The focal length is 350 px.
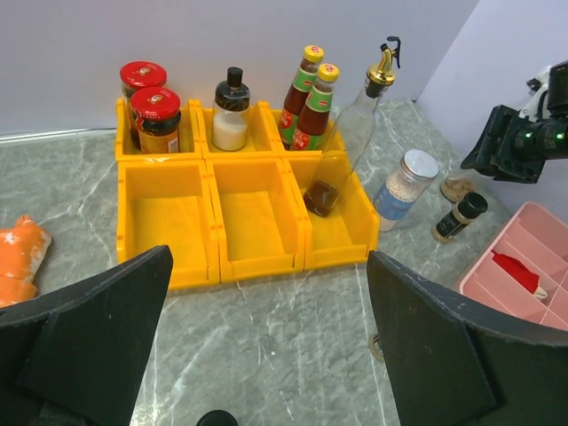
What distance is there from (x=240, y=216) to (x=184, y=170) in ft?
0.38

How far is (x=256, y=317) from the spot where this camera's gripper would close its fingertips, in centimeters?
35.2

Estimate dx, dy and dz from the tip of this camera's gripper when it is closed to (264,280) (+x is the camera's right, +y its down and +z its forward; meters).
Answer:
(-0.022, 0.078, 0.364)

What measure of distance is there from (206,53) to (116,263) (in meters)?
0.37

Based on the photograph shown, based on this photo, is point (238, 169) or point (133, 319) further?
point (238, 169)

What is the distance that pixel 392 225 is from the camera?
0.60 metres

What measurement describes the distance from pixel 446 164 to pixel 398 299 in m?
0.75

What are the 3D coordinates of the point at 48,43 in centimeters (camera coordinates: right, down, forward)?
(-32.8, -24.0, 48.1)

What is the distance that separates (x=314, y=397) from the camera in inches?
17.17

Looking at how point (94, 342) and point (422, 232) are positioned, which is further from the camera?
point (422, 232)

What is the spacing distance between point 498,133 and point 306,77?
0.32 metres

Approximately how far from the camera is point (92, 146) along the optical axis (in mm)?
586

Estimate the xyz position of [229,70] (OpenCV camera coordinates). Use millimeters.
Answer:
(-84, -228, 546)

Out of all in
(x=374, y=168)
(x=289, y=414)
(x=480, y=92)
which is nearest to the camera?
(x=289, y=414)

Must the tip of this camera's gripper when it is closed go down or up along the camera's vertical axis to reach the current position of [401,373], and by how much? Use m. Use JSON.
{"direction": "down", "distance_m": 0.031}

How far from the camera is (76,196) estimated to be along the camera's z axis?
52.5 centimetres

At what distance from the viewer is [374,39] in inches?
27.50

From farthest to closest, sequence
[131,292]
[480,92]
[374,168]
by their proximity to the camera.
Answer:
[480,92], [374,168], [131,292]

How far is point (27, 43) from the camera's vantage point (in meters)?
0.47

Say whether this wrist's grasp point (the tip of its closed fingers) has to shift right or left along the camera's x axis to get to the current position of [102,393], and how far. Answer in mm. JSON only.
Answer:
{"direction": "left", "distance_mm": 43}

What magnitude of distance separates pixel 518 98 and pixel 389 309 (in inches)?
30.45

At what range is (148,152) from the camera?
51.6cm

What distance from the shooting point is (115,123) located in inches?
24.76

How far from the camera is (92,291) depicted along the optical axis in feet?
0.30

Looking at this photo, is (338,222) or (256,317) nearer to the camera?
(256,317)

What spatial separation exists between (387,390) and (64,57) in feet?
2.15

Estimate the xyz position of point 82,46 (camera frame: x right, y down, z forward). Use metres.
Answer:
(-0.293, -0.247, 0.503)
